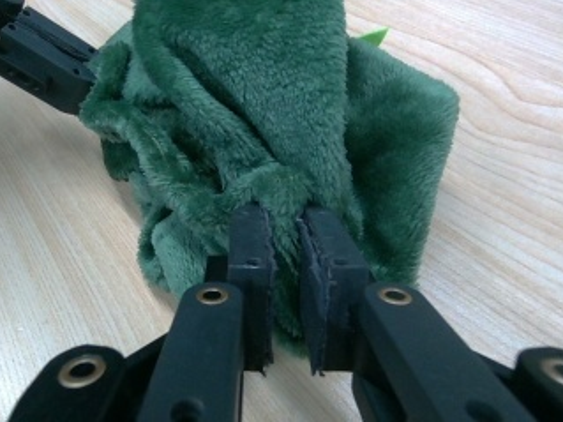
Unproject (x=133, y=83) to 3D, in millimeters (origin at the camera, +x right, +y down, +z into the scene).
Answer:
(-50, -43, 125)

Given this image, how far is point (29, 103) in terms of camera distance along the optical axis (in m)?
0.234

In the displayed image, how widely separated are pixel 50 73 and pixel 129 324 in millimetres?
106

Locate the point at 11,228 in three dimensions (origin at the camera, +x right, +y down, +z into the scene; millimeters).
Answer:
(-136, 9, 181)

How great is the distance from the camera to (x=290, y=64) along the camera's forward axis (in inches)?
3.78

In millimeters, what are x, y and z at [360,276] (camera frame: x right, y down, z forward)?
(15, 12, 75)

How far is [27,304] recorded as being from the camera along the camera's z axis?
15.7cm

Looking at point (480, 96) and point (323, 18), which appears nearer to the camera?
point (323, 18)

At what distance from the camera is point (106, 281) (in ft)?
0.518

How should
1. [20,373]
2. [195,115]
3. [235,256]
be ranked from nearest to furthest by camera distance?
[235,256]
[195,115]
[20,373]

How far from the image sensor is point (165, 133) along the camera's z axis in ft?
0.387

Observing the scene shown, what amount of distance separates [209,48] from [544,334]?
0.137 m

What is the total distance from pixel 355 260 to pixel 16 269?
0.546 feet

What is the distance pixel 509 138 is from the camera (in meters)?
0.166

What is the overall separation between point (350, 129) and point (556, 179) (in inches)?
3.25

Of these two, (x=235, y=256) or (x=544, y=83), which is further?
(x=544, y=83)

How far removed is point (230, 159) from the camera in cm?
10.6

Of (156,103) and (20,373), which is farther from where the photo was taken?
(20,373)

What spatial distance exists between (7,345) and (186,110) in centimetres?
12.7

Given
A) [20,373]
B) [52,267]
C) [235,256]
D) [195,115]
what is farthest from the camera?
[52,267]

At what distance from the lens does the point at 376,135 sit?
0.133m

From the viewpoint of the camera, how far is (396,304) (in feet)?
0.220

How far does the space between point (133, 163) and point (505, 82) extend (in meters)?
0.169
